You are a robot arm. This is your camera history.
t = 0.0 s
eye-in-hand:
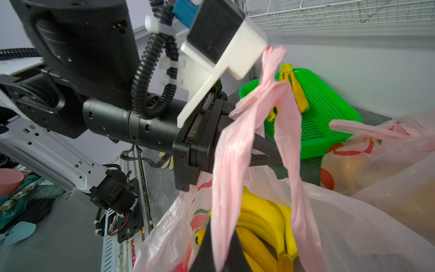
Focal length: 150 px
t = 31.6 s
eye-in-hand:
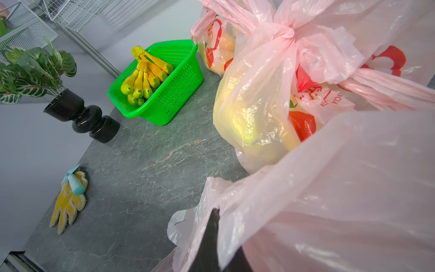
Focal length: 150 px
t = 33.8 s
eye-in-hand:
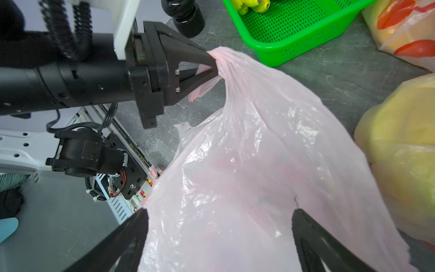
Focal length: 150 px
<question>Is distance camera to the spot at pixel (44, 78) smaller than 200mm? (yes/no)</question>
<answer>Yes.</answer>
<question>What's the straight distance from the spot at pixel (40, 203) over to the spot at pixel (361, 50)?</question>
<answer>924mm.</answer>
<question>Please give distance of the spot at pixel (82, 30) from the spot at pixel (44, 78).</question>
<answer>42mm.</answer>
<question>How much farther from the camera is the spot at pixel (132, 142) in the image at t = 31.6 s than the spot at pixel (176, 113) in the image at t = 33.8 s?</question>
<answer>68mm.</answer>
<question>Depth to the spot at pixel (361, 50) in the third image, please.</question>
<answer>318mm.</answer>
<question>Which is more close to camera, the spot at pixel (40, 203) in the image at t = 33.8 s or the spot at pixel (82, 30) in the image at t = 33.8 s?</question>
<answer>The spot at pixel (82, 30) in the image at t = 33.8 s.</answer>
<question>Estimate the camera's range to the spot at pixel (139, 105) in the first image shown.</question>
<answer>114mm.</answer>
